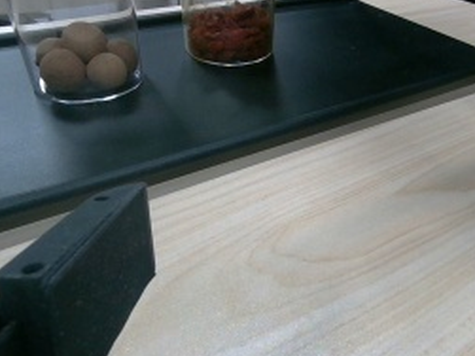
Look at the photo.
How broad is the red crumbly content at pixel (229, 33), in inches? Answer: about 1.4 inches
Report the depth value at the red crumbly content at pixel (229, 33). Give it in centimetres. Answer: about 27.6 centimetres
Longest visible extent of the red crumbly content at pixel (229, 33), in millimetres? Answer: about 58 millimetres
